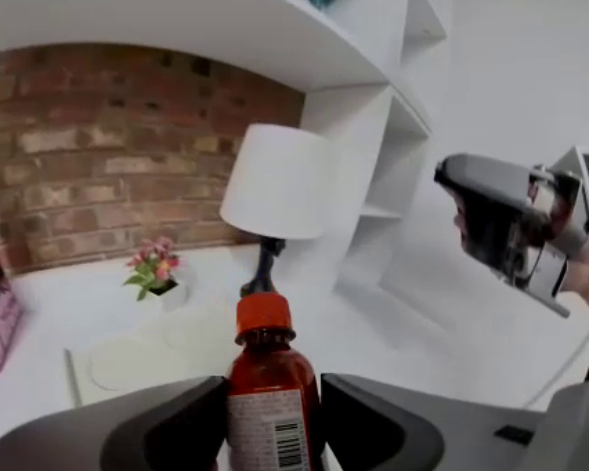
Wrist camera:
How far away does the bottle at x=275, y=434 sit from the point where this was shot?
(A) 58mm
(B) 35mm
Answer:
(A)
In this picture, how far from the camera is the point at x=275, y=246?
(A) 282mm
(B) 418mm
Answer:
(B)
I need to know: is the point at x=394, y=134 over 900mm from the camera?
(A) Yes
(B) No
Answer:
(B)
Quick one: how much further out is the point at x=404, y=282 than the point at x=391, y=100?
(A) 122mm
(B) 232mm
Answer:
(B)
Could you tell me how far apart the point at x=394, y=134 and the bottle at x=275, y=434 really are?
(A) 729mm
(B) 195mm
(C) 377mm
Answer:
(A)
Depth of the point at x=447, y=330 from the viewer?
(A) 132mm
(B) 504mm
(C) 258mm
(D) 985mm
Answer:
(B)
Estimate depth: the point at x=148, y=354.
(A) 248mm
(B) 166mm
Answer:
(A)
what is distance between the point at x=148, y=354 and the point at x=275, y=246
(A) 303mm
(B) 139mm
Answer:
(A)
